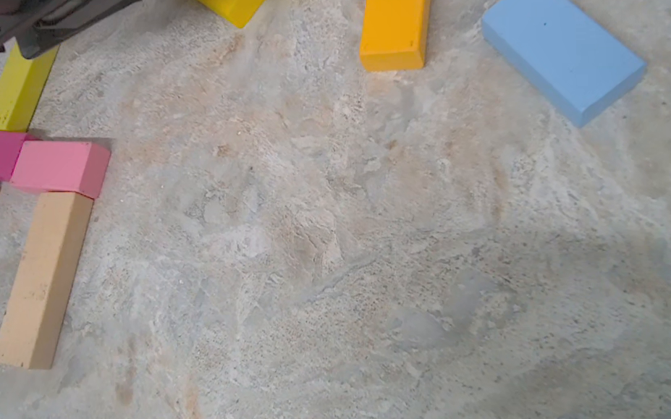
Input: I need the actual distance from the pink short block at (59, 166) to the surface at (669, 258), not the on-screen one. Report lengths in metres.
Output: 0.306 metres.
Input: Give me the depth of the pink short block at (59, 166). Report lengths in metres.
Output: 0.285 metres.
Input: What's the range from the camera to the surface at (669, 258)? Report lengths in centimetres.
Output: 17.9 centimetres.
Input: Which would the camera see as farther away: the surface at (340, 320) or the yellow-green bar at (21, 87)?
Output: The yellow-green bar at (21, 87).
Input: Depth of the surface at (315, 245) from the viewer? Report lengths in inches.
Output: 9.0 inches.
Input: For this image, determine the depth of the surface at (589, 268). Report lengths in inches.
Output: 7.4 inches.
